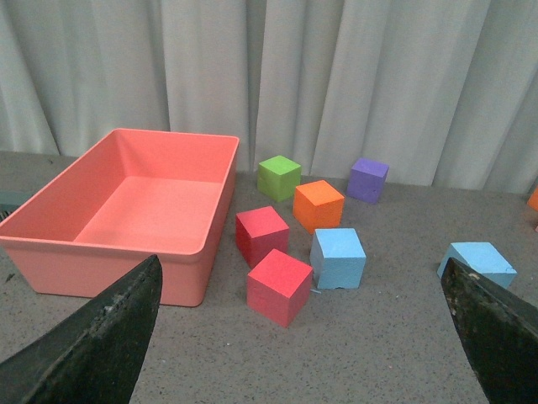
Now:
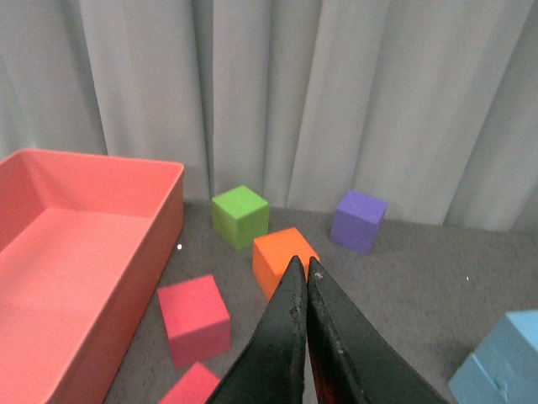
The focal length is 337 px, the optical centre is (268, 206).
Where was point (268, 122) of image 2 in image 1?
[298, 107]
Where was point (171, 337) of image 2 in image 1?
[252, 238]
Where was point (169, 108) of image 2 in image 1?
[224, 97]
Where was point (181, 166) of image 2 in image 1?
[237, 139]
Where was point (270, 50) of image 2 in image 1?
[301, 52]
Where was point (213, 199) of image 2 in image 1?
[260, 164]
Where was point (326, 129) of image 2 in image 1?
[342, 110]
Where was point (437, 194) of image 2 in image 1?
[426, 160]
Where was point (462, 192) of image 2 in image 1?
[445, 159]
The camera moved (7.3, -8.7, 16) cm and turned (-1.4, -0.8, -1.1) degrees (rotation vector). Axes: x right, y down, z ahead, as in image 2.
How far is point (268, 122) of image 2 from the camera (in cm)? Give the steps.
Match in image 1: (298, 107)
Lens distortion: small
With the camera's turn undone = (298, 107) rotated by (1.4, 0.8, 1.1) degrees = (305, 98)
Shift in x = 305 - 268 = 37 px
Pixels from centre = 305 - 268 = 37 px
Depth = (focal length * move right - pixels from centre * move ahead) / shift = (337 * 7.3 - 37 * 16) / 37 = (2460.1 - 592) / 37 = 1868.1 / 37 = 50.5 cm
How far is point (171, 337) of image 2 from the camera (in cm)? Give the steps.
Match in image 1: (252, 238)
Lens distortion: small
With the camera's turn undone = (252, 238) rotated by (1.4, 0.8, 1.1) degrees = (256, 229)
Shift in y = 229 - 337 = -108 px
Pixels from centre = 229 - 206 = 23 px
Depth = (focal length * move down - pixels from centre * move ahead) / shift = (337 * (-8.7) - 23 * 16) / (-108) = (-2931.9 - 368) / (-108) = -3299.9 / (-108) = 30.6 cm
